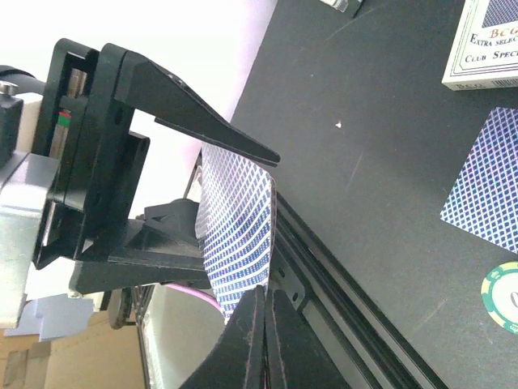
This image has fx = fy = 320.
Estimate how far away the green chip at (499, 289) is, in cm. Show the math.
Actual size ≈ 3.2 cm
Edge pixels: (499, 267), (499, 324)
Size in the image = 324 − 267 = 57 px
Depth = focal length × actual size / size in the image = 320 × 3.2 / 57 = 18.0 cm
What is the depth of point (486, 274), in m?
0.205
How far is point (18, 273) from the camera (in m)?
0.085
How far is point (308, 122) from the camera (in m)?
0.381
